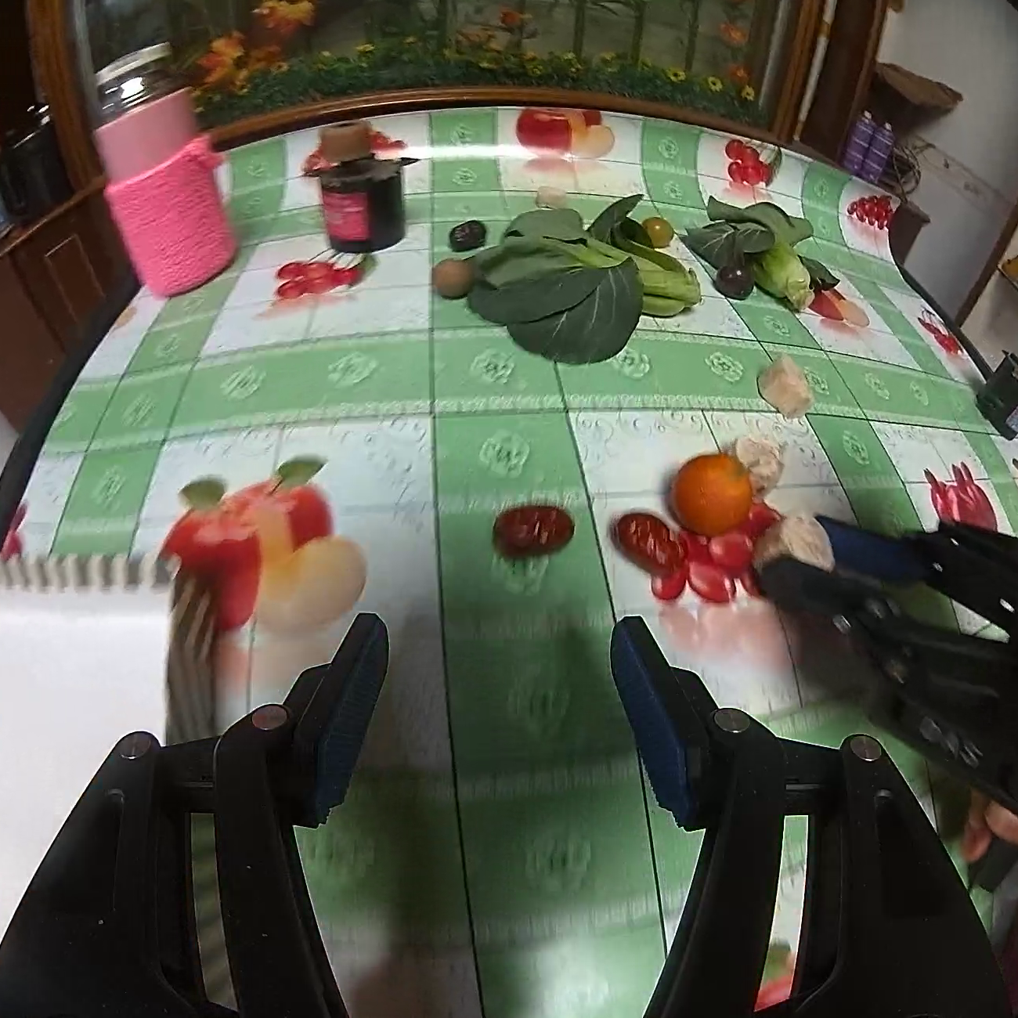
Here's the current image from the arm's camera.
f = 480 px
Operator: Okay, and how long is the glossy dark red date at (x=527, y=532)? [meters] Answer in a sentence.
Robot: The longest visible dimension of the glossy dark red date at (x=527, y=532) is 0.028 m.
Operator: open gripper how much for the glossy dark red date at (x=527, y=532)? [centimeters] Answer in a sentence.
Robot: Width-wise, the glossy dark red date at (x=527, y=532) comes in at 1.7 cm.
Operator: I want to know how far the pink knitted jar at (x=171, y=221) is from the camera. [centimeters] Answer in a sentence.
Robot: Seen from the camera, the pink knitted jar at (x=171, y=221) lies at a depth of 21.4 cm.
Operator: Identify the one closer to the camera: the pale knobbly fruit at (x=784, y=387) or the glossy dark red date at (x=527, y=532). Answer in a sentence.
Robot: Looking at the pale knobbly fruit at (x=784, y=387) and the glossy dark red date at (x=527, y=532), what sits nearer the lens is the glossy dark red date.
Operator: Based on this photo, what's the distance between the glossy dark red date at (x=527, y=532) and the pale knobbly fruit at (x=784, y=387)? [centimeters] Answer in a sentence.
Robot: In the real scene, the glossy dark red date at (x=527, y=532) and the pale knobbly fruit at (x=784, y=387) are separated by 16.0 cm, point to point.
